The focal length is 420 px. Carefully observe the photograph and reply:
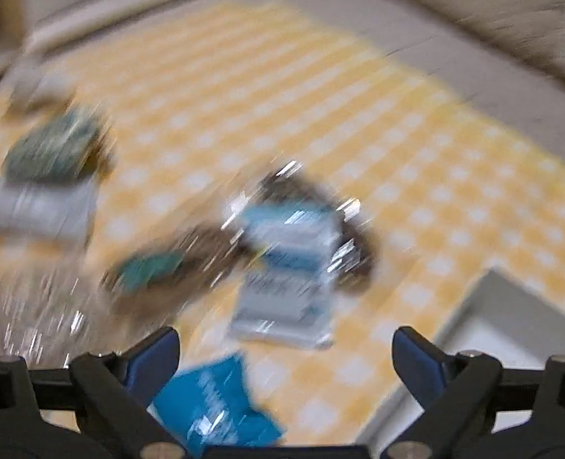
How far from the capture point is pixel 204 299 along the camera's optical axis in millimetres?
284

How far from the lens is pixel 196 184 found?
0.350m

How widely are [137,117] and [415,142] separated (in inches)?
11.32

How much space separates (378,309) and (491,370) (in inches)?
8.38

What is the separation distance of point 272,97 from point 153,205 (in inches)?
7.66

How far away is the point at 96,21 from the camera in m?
0.503

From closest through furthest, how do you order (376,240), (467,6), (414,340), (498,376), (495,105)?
1. (498,376)
2. (414,340)
3. (376,240)
4. (495,105)
5. (467,6)

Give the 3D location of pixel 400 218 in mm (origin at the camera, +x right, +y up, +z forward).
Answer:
(101, 10, 353)

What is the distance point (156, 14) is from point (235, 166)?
35.6 cm

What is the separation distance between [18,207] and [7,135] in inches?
5.30

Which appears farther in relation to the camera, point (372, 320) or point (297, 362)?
point (372, 320)

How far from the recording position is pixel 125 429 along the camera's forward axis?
0.201 feet

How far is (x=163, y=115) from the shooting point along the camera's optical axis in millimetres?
402

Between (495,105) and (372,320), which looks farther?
(495,105)

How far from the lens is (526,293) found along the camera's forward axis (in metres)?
0.243

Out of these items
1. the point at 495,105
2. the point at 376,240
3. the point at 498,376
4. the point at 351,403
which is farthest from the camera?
the point at 495,105

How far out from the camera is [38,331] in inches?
9.43

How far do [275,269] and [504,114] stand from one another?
1.320 feet

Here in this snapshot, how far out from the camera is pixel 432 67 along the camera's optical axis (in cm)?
54.2

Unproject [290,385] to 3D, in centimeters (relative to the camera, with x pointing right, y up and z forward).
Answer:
(0.5, -9.7, 24.9)

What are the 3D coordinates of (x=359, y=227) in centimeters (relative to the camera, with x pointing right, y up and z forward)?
(6.0, 0.1, 32.4)

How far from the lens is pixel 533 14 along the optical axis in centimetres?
58.4
